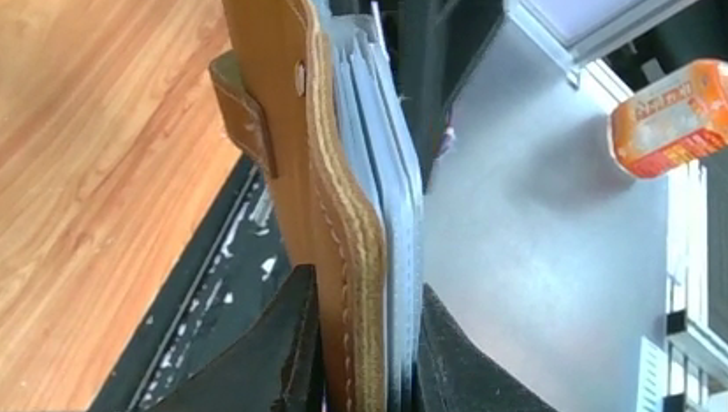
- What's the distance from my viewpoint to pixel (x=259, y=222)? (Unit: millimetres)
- About 563 millimetres.
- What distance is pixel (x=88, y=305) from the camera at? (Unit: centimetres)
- About 46.0 centimetres.
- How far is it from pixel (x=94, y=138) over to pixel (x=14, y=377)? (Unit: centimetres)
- About 16.3 centimetres.
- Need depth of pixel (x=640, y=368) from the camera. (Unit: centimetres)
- About 80.8 centimetres.
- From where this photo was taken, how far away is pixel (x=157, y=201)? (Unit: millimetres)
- About 516 millimetres.
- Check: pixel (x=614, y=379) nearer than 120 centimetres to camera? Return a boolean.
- True
